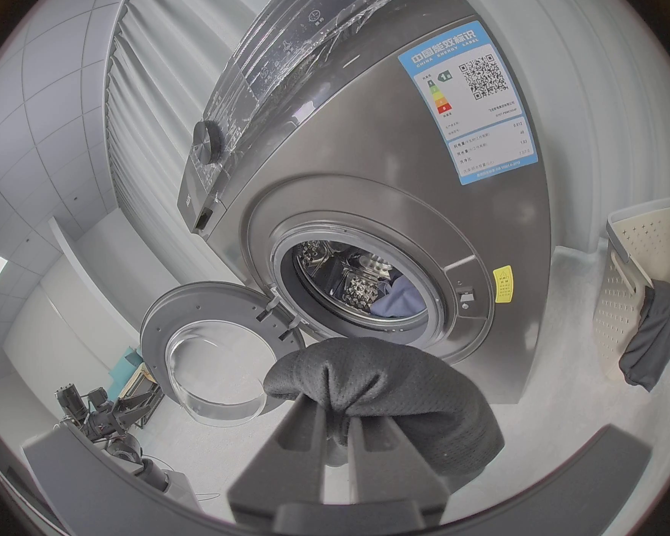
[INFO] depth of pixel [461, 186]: 5.4 in
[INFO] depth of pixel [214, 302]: 15.3 in
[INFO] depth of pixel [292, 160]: 7.5 in
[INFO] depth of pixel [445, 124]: 4.5 in
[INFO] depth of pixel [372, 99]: 4.8 in
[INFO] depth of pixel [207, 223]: 14.4 in
